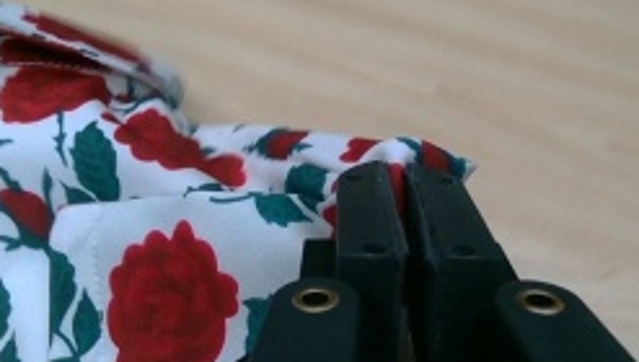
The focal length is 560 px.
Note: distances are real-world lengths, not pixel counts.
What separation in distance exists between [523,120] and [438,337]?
0.184 meters

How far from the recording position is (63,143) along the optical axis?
18.7cm

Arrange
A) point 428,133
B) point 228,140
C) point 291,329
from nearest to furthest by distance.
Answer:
point 291,329, point 228,140, point 428,133

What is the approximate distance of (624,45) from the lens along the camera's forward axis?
0.874 ft

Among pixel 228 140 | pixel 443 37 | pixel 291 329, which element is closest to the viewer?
pixel 291 329

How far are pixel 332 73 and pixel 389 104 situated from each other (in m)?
0.029

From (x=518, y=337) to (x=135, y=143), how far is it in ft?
0.503

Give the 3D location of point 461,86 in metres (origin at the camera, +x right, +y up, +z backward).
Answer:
(0.063, 0.042, -0.246)

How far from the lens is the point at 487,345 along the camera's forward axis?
0.234 ft

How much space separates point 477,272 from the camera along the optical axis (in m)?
0.073

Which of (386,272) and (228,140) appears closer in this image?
(386,272)

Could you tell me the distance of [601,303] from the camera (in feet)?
0.627

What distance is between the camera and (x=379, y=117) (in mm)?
233

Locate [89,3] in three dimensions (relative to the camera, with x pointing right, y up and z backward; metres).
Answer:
(-0.107, 0.083, -0.264)

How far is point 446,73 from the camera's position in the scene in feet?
0.821

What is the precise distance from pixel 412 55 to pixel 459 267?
0.197 metres

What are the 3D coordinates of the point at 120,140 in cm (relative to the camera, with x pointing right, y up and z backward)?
(-6.4, 1.3, -18.6)

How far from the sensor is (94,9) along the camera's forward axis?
10.34 inches

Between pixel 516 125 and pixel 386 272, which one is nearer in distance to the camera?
pixel 386 272

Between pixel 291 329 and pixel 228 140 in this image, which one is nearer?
pixel 291 329

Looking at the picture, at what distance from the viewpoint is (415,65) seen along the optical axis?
0.251 metres

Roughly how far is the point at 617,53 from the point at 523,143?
8.2 centimetres

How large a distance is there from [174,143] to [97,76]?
0.038 m
